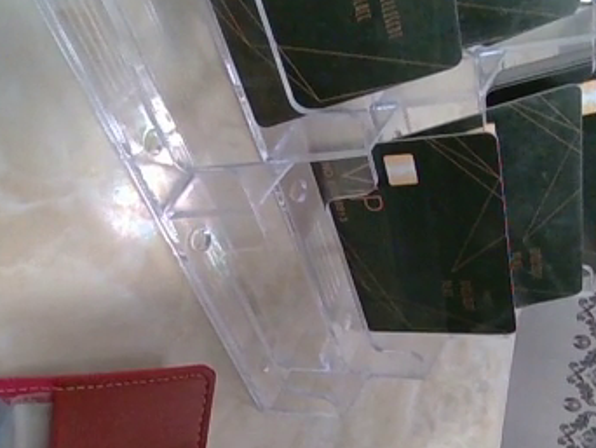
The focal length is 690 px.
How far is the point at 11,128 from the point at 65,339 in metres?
0.053

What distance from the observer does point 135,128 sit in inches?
7.19

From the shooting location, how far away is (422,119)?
8.05 inches

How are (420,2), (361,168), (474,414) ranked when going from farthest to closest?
(474,414) → (361,168) → (420,2)

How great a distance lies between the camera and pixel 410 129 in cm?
20.6

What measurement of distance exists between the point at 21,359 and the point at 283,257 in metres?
0.109

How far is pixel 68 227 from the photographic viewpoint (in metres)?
0.164

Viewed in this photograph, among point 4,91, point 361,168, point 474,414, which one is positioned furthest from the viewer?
point 474,414

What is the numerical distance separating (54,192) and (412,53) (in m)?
0.094

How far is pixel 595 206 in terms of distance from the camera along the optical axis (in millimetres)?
239

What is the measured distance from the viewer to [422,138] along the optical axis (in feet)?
0.663

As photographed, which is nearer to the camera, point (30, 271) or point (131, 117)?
point (30, 271)

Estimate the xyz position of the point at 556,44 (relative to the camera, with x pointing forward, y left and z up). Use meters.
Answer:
(0.198, -0.068, 0.047)

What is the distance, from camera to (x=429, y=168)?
0.208 meters

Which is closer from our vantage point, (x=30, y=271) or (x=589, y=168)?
(x=30, y=271)

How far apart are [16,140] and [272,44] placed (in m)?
0.065

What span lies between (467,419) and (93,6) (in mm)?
432

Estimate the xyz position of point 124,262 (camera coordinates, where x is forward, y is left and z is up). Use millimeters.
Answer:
(182, 47, -10)

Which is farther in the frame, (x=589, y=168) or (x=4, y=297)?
(x=589, y=168)

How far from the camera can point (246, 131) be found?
8.94 inches

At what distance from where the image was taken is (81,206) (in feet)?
0.550

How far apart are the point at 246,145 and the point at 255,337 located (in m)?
0.067

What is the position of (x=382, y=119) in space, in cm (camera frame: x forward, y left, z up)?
(19.1, -2.2, 2.7)
